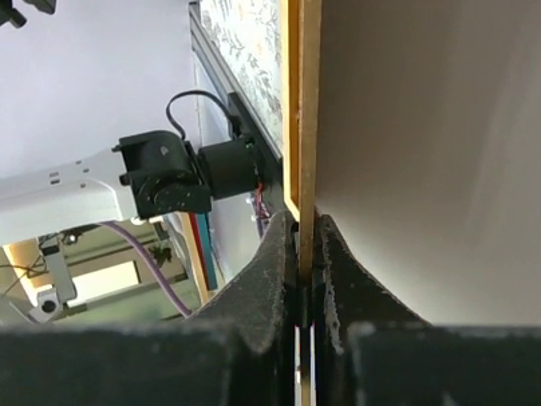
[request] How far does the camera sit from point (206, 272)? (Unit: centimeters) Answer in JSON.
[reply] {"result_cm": 119.1}
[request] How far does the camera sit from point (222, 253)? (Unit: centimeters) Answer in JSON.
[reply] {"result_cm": 105.1}
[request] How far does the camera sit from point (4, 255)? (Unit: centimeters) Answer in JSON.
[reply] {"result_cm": 80.8}
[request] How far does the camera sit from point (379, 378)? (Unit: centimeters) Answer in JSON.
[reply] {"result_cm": 3.4}
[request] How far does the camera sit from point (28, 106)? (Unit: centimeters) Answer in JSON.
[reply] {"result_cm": 80.2}
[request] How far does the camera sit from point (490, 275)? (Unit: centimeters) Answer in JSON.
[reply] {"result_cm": 26.2}
